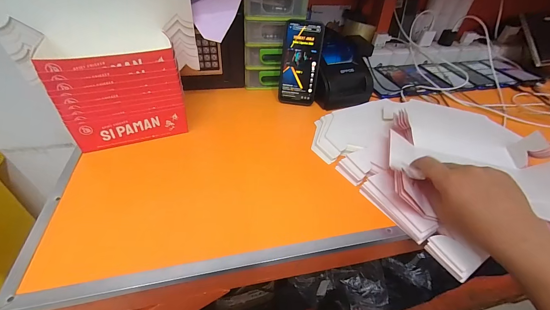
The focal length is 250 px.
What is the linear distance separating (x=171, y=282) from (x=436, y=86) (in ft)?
2.475

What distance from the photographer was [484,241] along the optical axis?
284 millimetres

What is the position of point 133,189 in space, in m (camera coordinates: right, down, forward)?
(-0.242, 0.059, 0.431)

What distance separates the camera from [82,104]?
37.9 cm

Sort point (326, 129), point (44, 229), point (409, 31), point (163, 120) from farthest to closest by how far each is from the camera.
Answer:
point (409, 31), point (326, 129), point (163, 120), point (44, 229)

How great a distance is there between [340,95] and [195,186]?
36.8 centimetres

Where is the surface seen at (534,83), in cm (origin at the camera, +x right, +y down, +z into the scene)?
(74.5, -20.4, 72.5)

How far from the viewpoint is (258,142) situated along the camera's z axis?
0.588m

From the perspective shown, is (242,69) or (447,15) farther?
(447,15)

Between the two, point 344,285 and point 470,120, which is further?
point 344,285

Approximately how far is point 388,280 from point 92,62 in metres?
1.104

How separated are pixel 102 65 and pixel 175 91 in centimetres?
10.6

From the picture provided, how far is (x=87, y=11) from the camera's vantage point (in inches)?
16.36

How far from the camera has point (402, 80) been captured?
2.323 feet

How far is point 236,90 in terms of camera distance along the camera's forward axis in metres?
0.613

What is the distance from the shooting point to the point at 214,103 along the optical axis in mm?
576

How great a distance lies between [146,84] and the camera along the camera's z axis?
0.399 m

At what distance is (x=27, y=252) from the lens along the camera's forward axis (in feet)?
1.002

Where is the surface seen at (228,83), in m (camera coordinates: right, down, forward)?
(-0.113, -0.173, 0.613)

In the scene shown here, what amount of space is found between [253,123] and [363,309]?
0.781 m

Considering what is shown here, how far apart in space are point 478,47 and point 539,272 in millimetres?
869

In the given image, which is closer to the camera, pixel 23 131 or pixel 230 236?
pixel 230 236

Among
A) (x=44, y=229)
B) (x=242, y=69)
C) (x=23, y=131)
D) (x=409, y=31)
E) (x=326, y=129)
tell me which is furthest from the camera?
(x=23, y=131)
